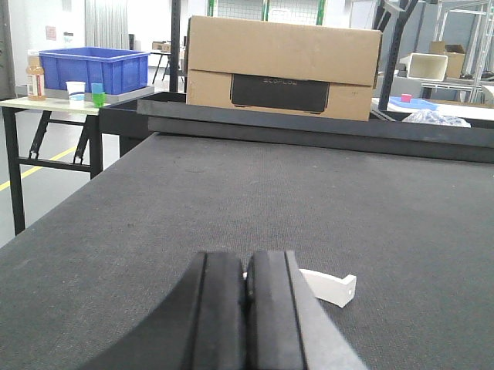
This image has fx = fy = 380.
The overall length of the big cardboard box at pixel (x=282, y=65) works out to 1.5 feet.
To fit around the big cardboard box at pixel (x=282, y=65), the fingers should spread 0.7 feet.
Out of the white cup at pixel (x=76, y=91) and the dark counter at pixel (x=232, y=193), the one further from the camera is the white cup.
Taking depth into account, the side table at pixel (x=47, y=104) and the white cup at pixel (x=76, y=91) are 0.4 feet apart.
Judging by eye, the big cardboard box at pixel (x=282, y=65) is 3.1 feet from the camera.
